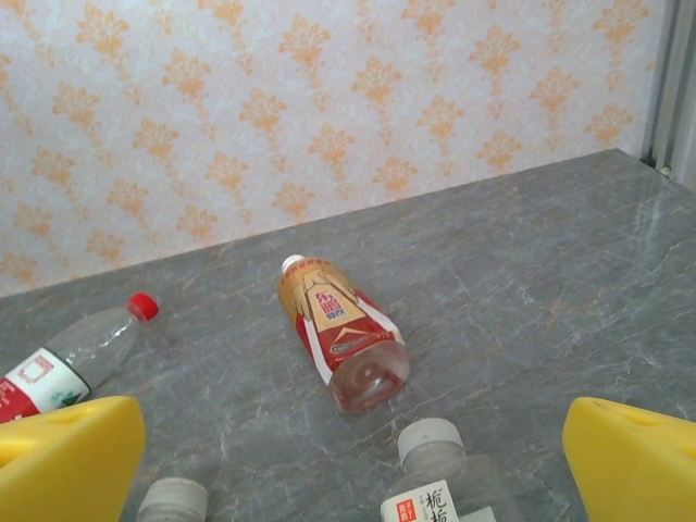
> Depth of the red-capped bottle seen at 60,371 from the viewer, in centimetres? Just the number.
38
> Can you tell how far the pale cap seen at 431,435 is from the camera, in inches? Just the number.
10
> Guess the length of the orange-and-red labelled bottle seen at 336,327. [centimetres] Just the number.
15
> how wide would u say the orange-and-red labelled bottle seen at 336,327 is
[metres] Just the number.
0.06
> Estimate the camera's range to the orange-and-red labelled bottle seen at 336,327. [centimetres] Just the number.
32
